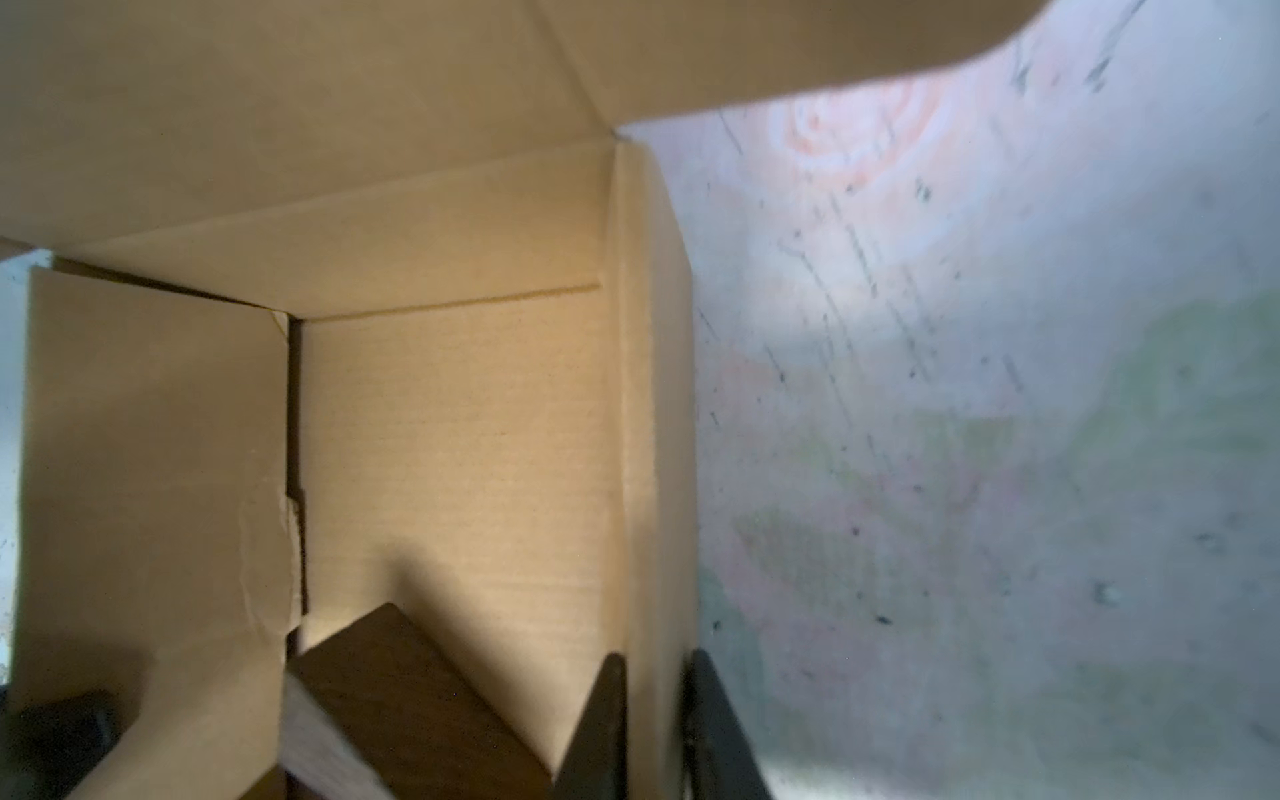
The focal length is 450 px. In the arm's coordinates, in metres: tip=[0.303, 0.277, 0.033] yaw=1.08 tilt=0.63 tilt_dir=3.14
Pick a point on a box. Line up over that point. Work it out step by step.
Box: pixel (362, 387)
Spot straight below the gripper: (673, 638)
Gap right in the picture ≈ -0.100 m
Gap up in the picture ≈ 0.064 m
Picture right, in the arm's axes = (cos(yaw), sin(yaw)) = (cos(1.08), sin(1.08)) = (0.471, 0.882)
Picture up, in the arm's axes = (-sin(yaw), cos(yaw)) = (-0.882, 0.471)
Move = gap right × picture right + gap up × picture up = -0.100 × (0.471, 0.882) + 0.064 × (-0.882, 0.471) = (-0.104, -0.058) m
New position = tip + move = (0.303, 0.277) + (-0.104, -0.058) = (0.199, 0.219) m
Length of the move = √((-0.104)² + (-0.058)²) = 0.119 m
Lined up before moving (within 0.02 m)? 0.119 ≥ 0.02, so no
